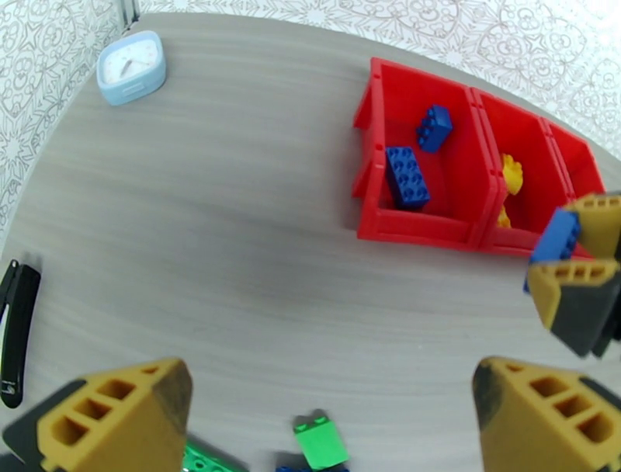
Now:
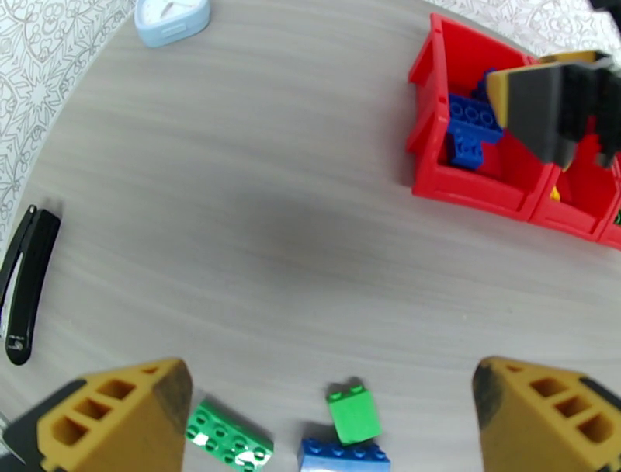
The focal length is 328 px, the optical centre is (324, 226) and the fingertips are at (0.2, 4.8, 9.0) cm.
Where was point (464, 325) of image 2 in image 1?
[421, 354]
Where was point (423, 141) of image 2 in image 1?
[364, 188]
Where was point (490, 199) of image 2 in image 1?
[436, 235]
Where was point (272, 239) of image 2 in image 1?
[231, 288]
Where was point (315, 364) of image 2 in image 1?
[280, 399]
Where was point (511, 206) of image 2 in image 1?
[457, 238]
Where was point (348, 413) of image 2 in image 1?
[314, 442]
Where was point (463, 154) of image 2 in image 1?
[408, 196]
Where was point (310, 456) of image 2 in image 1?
out of view
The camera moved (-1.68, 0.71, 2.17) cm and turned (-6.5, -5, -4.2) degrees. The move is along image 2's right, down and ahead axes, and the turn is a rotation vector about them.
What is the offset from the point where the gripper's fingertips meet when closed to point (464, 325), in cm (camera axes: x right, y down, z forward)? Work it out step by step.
Match in image 1: (421, 354)
Lens distortion: too large to triangulate
Depth by eye ≈ 25.0 cm
Right of the camera ≈ 12.0 cm
Down from the camera ≈ 8.4 cm
From the fingertips = (right, down, depth) − fingertips = (12.0, 8.4, 25.0) − (0.2, 4.8, 9.0) = (11.8, 3.6, 16.0) cm
Is that point where the fingertips would close? no
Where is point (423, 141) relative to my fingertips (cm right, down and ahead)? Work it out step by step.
Match in image 1: (364, 188)
Lens distortion: too large to triangulate
Depth by eye ≈ 26.5 cm
Right of the camera ≈ 8.5 cm
Down from the camera ≈ -7.3 cm
From the fingertips = (right, down, depth) − fingertips = (8.5, -7.3, 26.5) − (0.2, 4.8, 9.0) = (8.3, -12.1, 17.5) cm
Is that point where the fingertips would close? no
